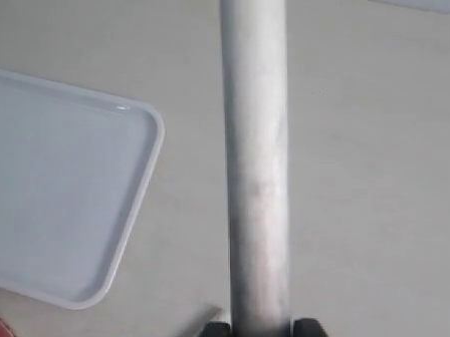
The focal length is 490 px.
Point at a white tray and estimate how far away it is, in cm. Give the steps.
Position in the image: (44, 162)
Edges: (5, 288), (53, 83)
Span in pixels = sqrt((53 - 5)^2 + (288 - 83)^2) = 211 px
Physical span: about 20.0 cm
Depth = focal length * physical span / span in pixels = 490 * 20.0 / 211 = 46.4 cm
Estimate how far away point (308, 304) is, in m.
0.406
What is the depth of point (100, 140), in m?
0.467
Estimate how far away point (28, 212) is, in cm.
45.9
